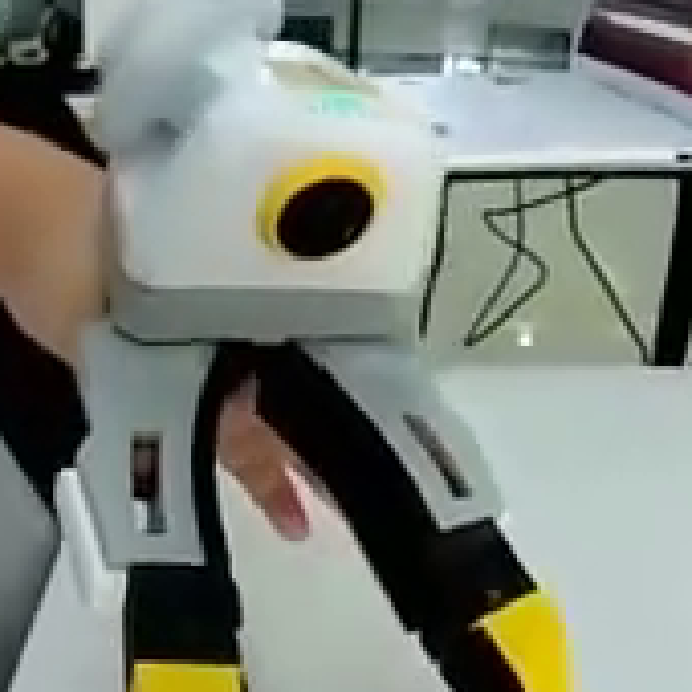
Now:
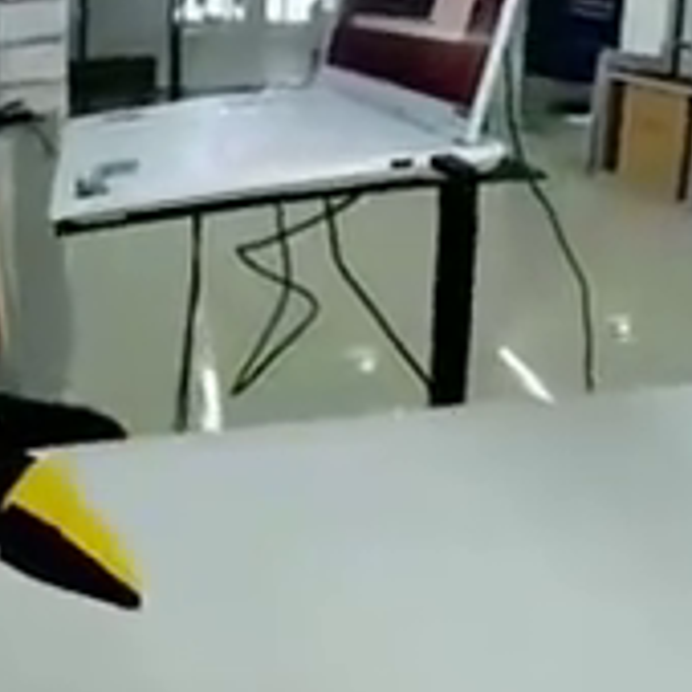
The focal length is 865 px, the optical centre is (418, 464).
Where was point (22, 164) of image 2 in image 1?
hidden
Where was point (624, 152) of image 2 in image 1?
out of view
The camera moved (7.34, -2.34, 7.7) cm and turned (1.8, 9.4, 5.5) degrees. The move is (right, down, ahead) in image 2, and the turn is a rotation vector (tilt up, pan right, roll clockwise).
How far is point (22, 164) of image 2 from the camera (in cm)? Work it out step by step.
Match in image 1: hidden, so can't triangulate
Estimated depth ~ 185.6 cm
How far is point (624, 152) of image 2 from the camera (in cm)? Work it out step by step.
Match in image 1: out of view, so can't triangulate
Estimated depth ~ 488.9 cm
